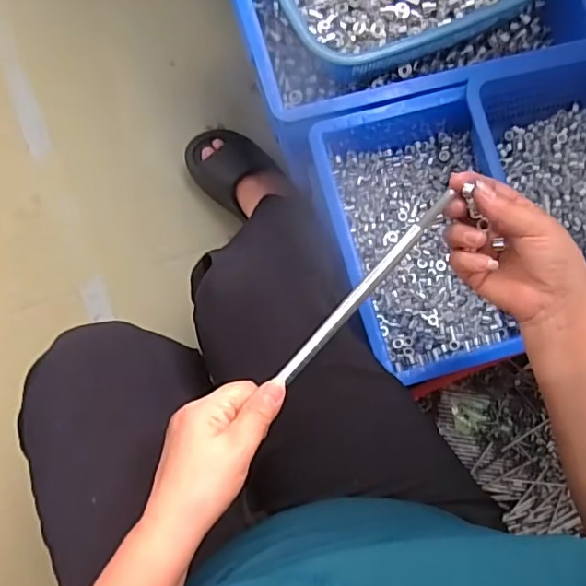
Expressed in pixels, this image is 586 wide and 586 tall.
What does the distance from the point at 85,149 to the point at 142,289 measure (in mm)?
243

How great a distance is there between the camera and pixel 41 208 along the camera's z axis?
94.1 cm

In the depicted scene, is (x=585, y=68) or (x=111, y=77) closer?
(x=585, y=68)

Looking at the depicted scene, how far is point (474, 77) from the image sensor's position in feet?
1.927

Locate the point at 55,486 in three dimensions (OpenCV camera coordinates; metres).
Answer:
(-0.190, 0.160, 0.477)

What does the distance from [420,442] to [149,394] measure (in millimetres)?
239

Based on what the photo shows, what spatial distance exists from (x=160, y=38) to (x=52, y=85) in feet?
0.623

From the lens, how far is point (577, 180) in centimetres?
63.4

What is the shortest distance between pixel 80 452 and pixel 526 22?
0.718m

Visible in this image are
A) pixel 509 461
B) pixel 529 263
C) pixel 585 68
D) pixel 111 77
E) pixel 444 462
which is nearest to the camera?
pixel 529 263

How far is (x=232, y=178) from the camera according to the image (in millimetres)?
839

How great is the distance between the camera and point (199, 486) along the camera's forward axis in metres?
0.368

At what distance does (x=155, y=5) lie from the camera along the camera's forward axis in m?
0.998

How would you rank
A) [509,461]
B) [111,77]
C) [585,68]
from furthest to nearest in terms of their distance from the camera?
[111,77]
[509,461]
[585,68]

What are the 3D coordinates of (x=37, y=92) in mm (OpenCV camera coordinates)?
(-399, -319, 966)

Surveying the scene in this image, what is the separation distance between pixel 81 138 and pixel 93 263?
202mm

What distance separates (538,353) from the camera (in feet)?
1.300

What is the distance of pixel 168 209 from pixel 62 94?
0.246 metres

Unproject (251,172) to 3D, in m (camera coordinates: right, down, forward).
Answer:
(-0.055, -0.176, 0.833)

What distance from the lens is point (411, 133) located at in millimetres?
695

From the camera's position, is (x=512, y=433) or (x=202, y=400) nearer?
(x=202, y=400)

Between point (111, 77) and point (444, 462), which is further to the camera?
point (111, 77)

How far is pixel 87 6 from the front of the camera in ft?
3.252
